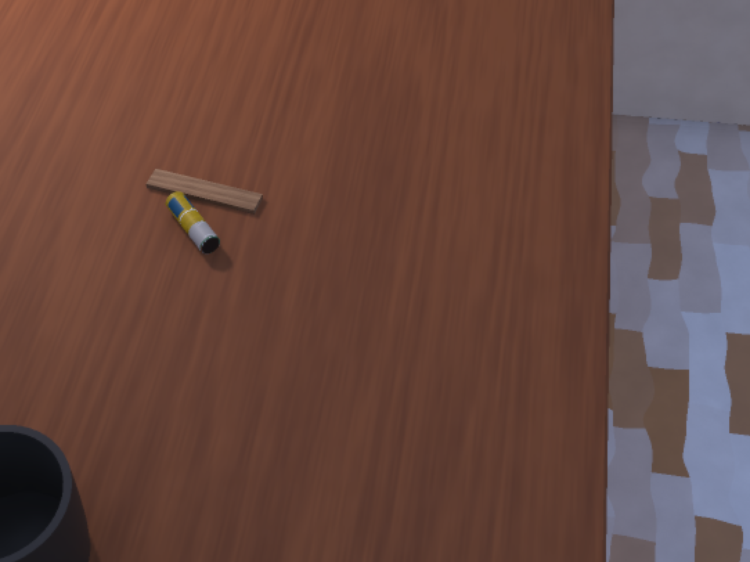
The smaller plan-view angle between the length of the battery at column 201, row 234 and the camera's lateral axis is 56 degrees.
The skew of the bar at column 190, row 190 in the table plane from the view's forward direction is 72 degrees.
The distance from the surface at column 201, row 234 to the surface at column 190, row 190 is 2.1 in.
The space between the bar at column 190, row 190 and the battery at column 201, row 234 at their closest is 0.2 in.
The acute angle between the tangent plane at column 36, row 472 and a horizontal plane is 87 degrees.
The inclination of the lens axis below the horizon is 50 degrees.
